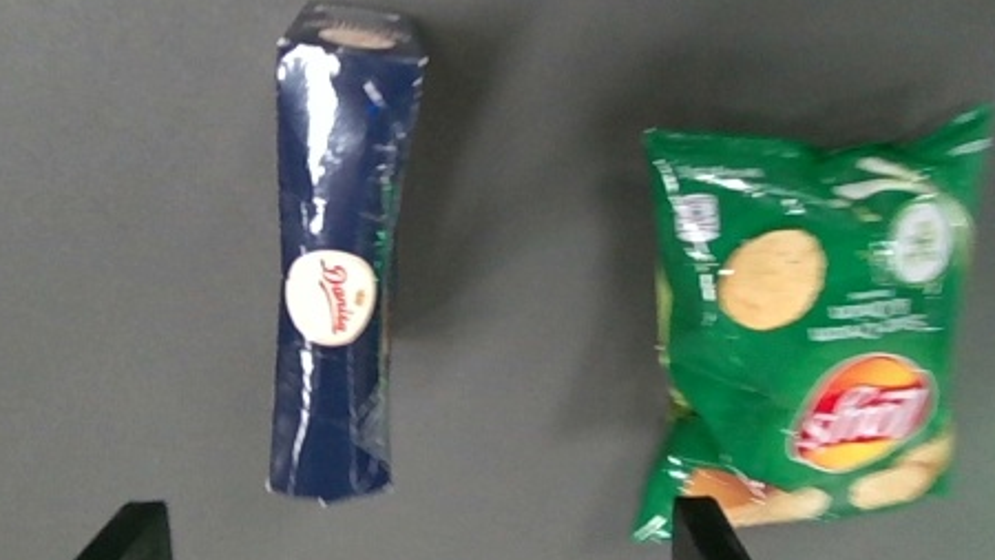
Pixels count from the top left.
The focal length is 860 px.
The cookie box at pixel (339, 257) — left of the gripper or not? Answer yes or no.
Yes.
Moving forward 5 centimetres along where it's aimed, does the hand stay short of the cookie box at pixel (339, 257)? Answer yes or no.
Yes.
vertical offset, wrist-cam image, gripper line to the cookie box at pixel (339, 257)
2.6 centimetres up.
